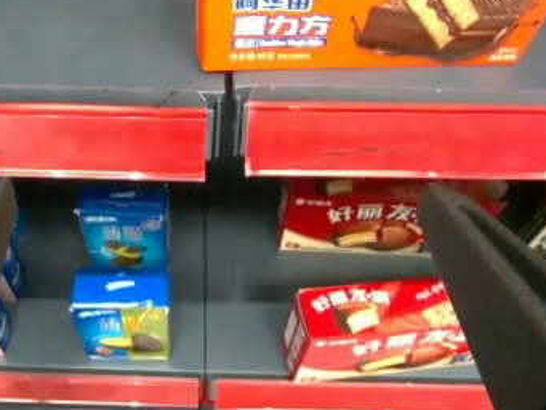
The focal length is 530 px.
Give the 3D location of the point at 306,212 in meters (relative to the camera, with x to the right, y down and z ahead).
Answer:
(0.039, 0.009, 0.666)

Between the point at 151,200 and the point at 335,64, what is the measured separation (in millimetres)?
344

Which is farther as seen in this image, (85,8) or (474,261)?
(85,8)

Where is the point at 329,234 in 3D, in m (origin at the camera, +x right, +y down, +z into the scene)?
(0.069, 0.039, 0.702)

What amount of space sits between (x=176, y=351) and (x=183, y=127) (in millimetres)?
415

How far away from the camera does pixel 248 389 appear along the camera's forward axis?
61.6cm

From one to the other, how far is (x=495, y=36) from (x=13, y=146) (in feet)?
0.851

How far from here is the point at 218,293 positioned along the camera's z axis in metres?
0.673

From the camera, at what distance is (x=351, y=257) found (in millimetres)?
731

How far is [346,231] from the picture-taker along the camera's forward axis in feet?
2.287

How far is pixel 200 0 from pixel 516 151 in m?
0.183

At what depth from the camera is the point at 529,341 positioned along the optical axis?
0.307ft

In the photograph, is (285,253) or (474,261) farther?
(285,253)

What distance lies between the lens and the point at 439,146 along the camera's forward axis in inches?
11.64

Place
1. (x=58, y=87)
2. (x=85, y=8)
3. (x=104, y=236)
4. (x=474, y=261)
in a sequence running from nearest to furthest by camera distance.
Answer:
(x=474, y=261) < (x=58, y=87) < (x=85, y=8) < (x=104, y=236)

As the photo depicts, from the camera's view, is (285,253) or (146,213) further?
(285,253)

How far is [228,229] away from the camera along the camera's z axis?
73.3cm

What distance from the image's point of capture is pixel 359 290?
56.6cm

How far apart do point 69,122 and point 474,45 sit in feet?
0.711

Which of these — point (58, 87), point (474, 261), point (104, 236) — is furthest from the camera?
point (104, 236)

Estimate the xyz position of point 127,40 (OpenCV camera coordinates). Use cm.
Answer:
(-8.5, -9.7, 29.8)

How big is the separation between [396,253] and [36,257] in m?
0.485

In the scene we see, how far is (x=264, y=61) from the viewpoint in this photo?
28.3 cm
